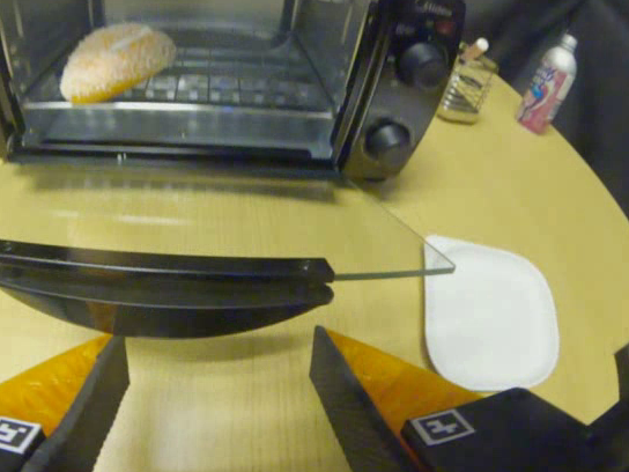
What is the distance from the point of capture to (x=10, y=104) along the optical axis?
0.186 m

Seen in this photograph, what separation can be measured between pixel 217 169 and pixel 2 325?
7.84 inches

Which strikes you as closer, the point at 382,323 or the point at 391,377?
the point at 391,377

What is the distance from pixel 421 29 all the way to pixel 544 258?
0.268 m

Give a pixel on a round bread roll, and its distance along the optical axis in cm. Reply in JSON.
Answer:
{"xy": [117, 61], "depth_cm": 19.6}

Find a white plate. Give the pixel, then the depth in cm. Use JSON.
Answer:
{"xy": [490, 316], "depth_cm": 26.0}

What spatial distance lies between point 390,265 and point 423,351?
0.076 metres

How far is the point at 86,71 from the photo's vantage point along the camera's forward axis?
0.615 feet

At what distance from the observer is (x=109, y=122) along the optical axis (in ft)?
0.776

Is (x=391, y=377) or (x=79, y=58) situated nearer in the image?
(x=391, y=377)

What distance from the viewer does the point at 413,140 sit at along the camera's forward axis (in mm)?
285

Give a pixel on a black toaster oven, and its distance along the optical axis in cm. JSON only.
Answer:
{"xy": [400, 75], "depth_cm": 22.9}

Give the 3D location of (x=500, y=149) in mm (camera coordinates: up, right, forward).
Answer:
(116, 248, 441)

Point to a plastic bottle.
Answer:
[548, 83]

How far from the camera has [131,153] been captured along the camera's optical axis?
0.798ft

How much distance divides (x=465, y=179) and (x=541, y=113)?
286 mm

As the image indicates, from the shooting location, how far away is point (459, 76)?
433mm

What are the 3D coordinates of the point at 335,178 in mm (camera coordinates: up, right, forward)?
(54, 19, 313)

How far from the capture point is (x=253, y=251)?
255mm

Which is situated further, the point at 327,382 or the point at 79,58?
the point at 79,58

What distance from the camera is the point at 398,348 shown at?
235 mm

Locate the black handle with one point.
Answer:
[157, 263]

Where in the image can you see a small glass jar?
(467,85)
